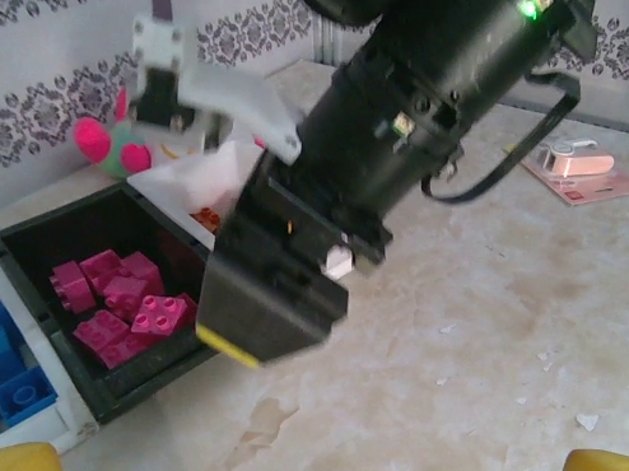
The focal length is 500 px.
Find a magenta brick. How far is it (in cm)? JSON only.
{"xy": [69, 283], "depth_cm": 40.8}
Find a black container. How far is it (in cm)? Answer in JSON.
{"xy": [115, 219], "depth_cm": 43.9}
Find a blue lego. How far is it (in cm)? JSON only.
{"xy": [27, 393], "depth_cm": 32.1}
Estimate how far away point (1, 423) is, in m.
0.335
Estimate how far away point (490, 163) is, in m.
0.587
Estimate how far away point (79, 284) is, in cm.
41.1
